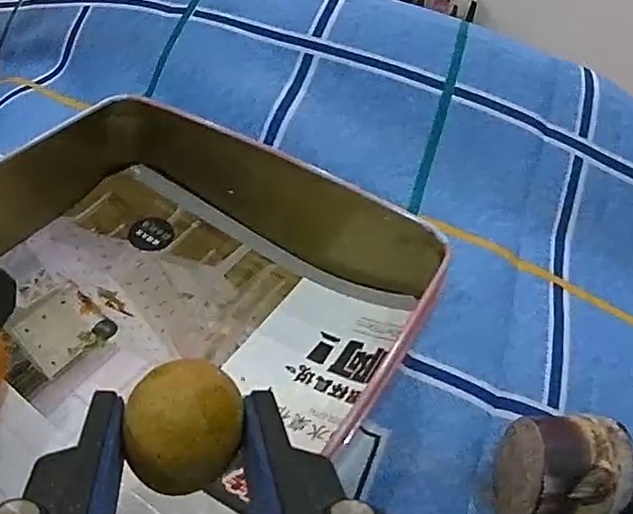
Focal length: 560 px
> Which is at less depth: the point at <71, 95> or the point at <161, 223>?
the point at <161, 223>
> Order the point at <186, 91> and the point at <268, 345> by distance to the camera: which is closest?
the point at <268, 345>
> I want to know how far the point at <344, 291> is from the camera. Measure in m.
0.215 metres
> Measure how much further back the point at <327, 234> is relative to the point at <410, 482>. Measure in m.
0.043 metres
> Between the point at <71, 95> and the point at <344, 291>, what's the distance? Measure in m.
0.205 metres
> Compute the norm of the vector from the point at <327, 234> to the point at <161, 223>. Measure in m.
0.071 metres
